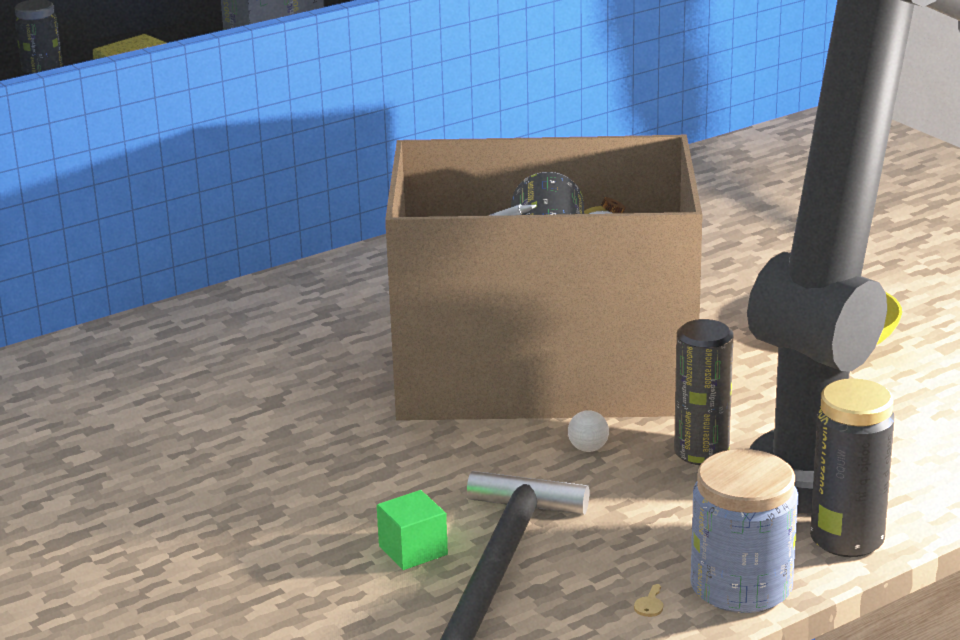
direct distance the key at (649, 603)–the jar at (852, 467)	0.21 meters
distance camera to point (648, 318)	1.92 meters
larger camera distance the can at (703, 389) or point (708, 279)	point (708, 279)
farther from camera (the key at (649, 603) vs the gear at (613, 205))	the gear
